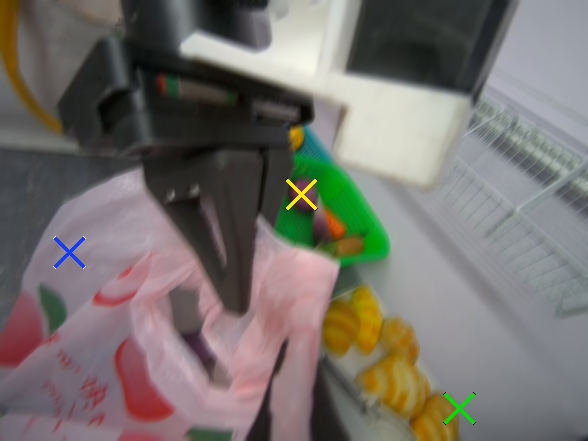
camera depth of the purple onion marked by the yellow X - 56.2cm
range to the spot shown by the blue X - 15.2cm
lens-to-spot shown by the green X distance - 45.9cm
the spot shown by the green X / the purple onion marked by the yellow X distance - 48.1cm
